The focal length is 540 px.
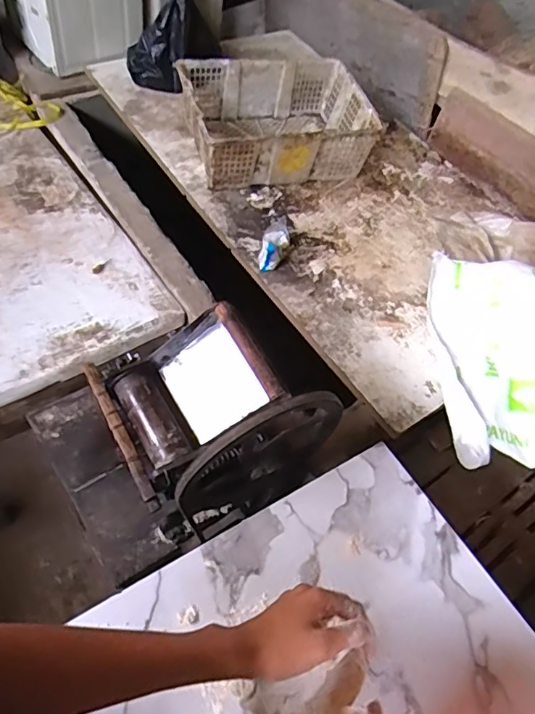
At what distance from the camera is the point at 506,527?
116.2cm

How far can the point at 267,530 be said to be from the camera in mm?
690

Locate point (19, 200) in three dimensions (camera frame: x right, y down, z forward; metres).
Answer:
(-0.605, -0.382, 1.314)

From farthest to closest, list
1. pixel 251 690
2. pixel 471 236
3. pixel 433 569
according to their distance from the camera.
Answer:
1. pixel 471 236
2. pixel 433 569
3. pixel 251 690

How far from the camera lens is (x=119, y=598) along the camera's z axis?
0.62 m

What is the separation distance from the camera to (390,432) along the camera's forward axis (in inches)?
41.76

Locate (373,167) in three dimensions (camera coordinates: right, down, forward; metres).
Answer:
(0.301, -0.535, 1.522)

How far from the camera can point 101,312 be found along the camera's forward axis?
3.761 ft

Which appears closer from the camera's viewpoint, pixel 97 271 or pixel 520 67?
pixel 97 271

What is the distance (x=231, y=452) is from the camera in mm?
720

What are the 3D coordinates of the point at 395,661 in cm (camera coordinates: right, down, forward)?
(14.7, 34.9, 61.7)

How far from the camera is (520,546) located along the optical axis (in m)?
1.14

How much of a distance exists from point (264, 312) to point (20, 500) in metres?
0.89

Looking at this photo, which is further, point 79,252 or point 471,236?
point 471,236

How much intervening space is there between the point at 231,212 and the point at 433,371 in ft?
2.05

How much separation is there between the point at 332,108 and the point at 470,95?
15.03 inches

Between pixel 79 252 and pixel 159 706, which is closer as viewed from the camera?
pixel 159 706

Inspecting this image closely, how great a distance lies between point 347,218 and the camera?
1391 mm

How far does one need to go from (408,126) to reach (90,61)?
991 mm

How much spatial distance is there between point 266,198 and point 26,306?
2.121 ft

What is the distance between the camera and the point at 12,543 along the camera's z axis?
4.615ft

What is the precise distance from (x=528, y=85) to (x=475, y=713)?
54.96 inches

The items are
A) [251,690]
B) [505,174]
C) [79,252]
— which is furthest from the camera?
[505,174]
